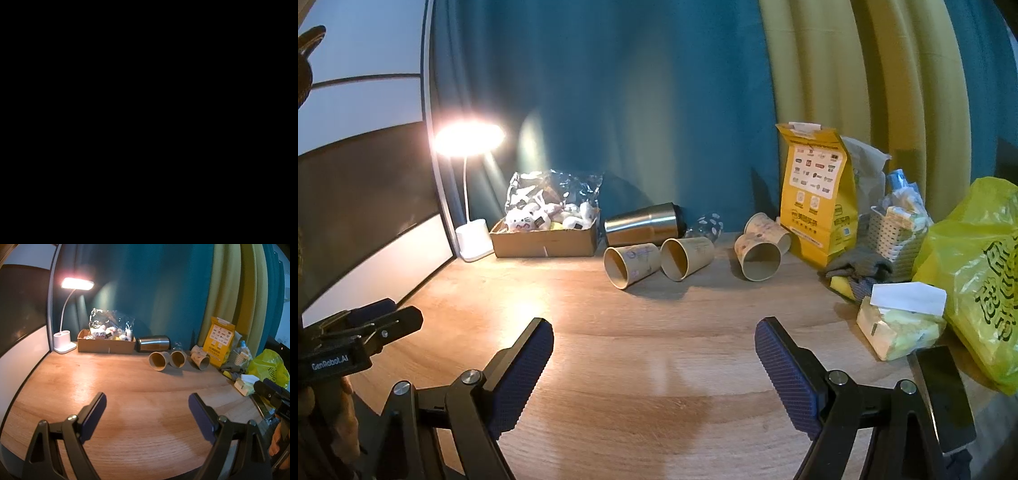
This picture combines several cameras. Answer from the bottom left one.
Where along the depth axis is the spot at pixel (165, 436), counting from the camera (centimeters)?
I'd say 21.9 centimeters.
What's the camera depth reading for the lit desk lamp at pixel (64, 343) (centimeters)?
Roughly 44.0 centimeters.
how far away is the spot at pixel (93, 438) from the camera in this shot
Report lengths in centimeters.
18.3 centimeters.
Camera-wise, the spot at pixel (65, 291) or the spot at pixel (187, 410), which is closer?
The nearer one is the spot at pixel (187, 410).
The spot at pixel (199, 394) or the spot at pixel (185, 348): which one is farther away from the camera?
The farther one is the spot at pixel (185, 348).
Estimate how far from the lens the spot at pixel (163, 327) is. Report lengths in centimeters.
Roughly 62.3 centimeters.
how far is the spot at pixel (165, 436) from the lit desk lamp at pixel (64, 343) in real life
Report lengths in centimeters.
It's about 53.2 centimeters.
